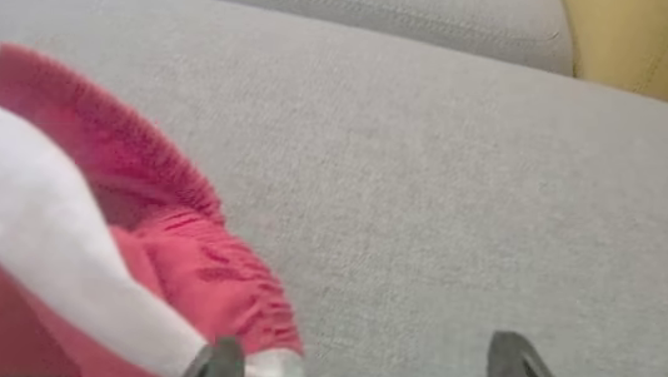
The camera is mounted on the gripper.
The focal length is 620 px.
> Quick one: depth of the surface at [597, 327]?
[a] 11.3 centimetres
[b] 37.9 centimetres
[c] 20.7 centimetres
[c] 20.7 centimetres
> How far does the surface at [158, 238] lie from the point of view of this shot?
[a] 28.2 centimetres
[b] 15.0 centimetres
[b] 15.0 centimetres
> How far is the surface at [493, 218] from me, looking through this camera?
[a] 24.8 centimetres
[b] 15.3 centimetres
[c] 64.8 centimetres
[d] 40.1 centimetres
[a] 24.8 centimetres
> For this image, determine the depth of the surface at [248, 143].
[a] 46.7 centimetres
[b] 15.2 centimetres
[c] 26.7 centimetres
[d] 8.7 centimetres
[c] 26.7 centimetres
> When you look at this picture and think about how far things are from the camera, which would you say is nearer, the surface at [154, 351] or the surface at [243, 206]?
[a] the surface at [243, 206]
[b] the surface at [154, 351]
[b] the surface at [154, 351]
